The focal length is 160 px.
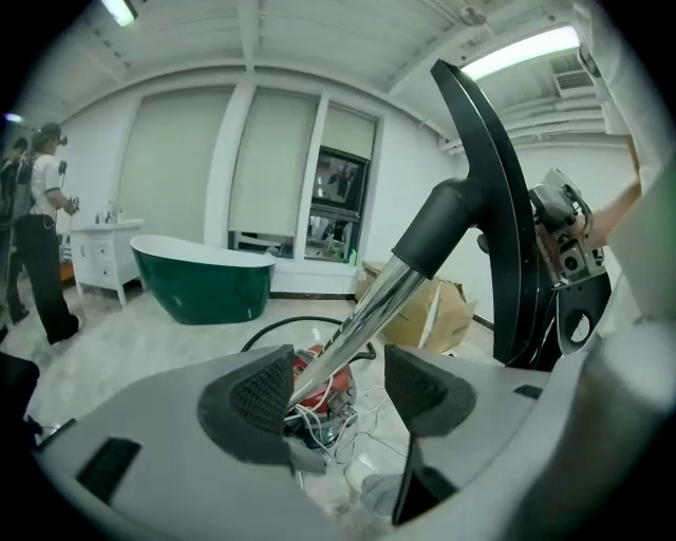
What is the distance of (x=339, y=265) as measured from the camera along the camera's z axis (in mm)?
1896

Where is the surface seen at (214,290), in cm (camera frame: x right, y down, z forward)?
(-90.8, 16.6, 98.0)

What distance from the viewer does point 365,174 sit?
194.9 cm

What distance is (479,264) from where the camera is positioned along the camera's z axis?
184.5 centimetres

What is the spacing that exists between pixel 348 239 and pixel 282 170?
3.817 ft

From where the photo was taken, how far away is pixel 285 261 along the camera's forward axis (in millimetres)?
1722

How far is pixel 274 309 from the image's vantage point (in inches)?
59.49

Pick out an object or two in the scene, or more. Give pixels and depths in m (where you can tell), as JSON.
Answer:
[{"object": "chrome wand", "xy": [363, 314]}, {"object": "green bathtub", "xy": [201, 280], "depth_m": 0.902}, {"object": "person", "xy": [37, 232]}, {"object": "nozzle", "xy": [494, 201]}]

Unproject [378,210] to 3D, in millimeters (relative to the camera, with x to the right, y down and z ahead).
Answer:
(468, -689, 1857)

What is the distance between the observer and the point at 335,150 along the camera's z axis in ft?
5.578

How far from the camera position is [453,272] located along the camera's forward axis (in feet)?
7.265

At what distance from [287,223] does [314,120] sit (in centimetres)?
128.3

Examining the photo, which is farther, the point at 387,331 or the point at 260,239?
the point at 260,239

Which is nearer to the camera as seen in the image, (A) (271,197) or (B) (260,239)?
(A) (271,197)

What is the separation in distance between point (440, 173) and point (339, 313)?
8.257 ft

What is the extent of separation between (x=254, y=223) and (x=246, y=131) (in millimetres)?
1085

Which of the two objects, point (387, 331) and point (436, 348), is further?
point (387, 331)

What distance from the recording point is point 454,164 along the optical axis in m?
2.078
